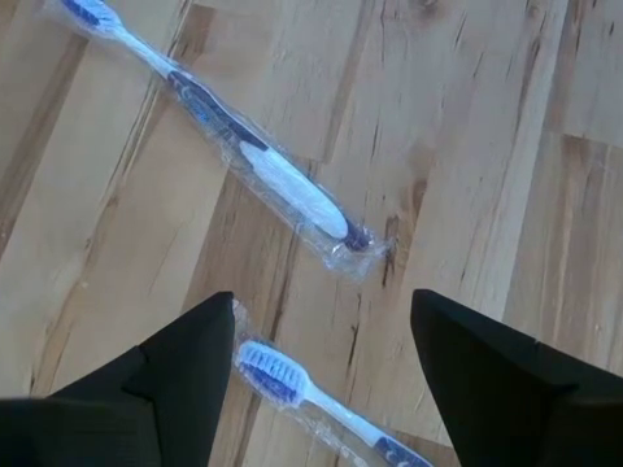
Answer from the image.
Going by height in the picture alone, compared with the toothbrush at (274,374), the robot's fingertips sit higher.
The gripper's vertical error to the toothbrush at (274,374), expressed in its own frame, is 5.2 centimeters down.
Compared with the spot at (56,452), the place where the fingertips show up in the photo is higher.
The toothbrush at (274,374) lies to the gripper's left.
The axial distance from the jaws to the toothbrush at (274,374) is 3.7 centimeters.
